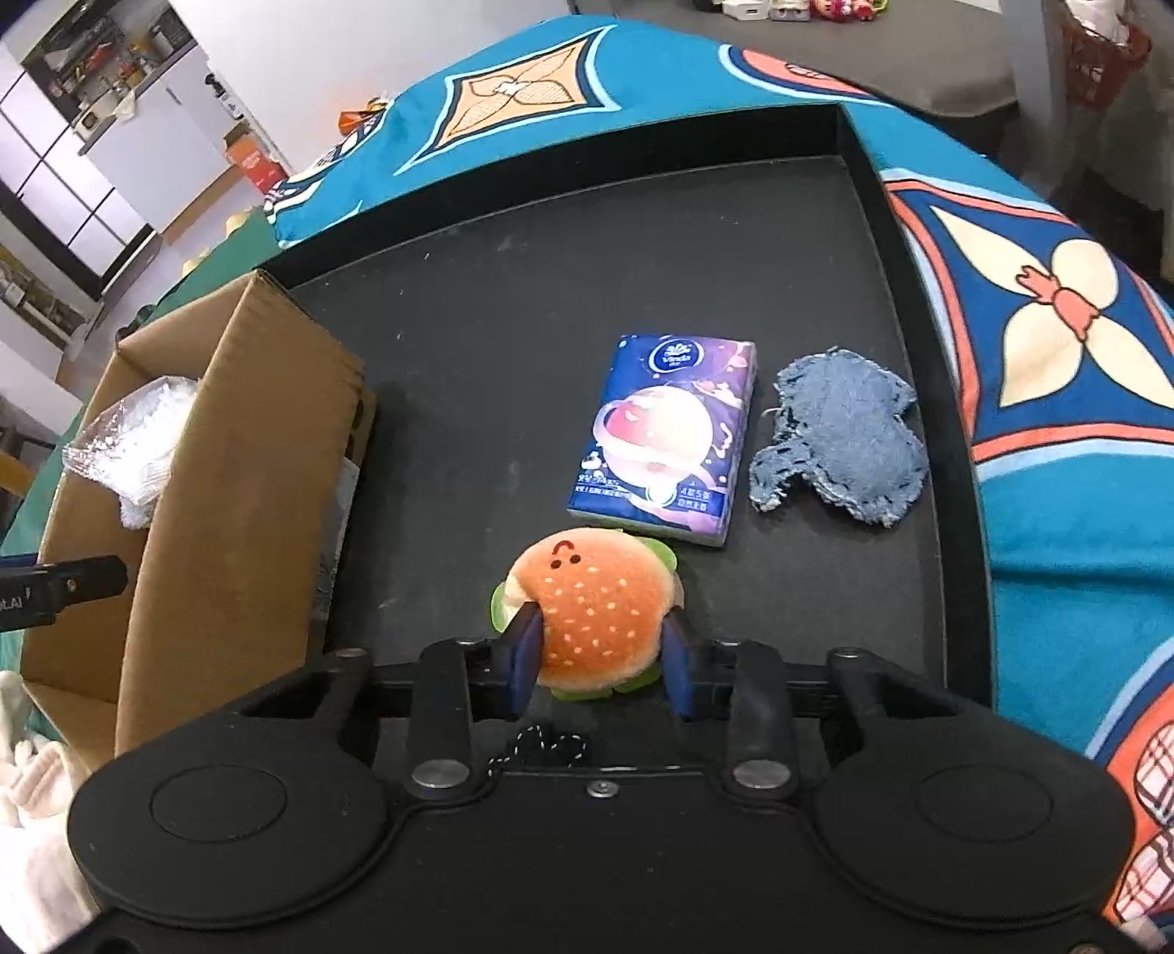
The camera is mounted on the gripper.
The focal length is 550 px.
1. To get to the box near [210, 621] in this view, which way must the frayed blue knitted cloth near [841, 435] slide, left or right?
left
2. The spot occupied by the box near [210, 621] is where the plush hamburger near [601, 588] needs to end up; what move in the camera's left/right, up/down and forward/back directions gets it there?
13.1 centimeters left, 2.0 centimeters down, 1.1 centimeters forward
3. In the photo, is the black tray near [486, 293] further right or further left than the box near [210, 621]?
right
4. Which 3D move takes the blue tissue pack near [658, 468] to the black tray near [486, 293], stated as camera left/right, up/down and forward/back distances?
7.7 centimeters left, 9.3 centimeters up, 9.1 centimeters forward
5. Down or up: in the picture, where is the box near [210, 621] compared with the frayed blue knitted cloth near [841, 435]?
down
6. Seen from the camera, does the black tray near [486, 293] have to move closer or farther to get over to the frayed blue knitted cloth near [841, 435]?
closer
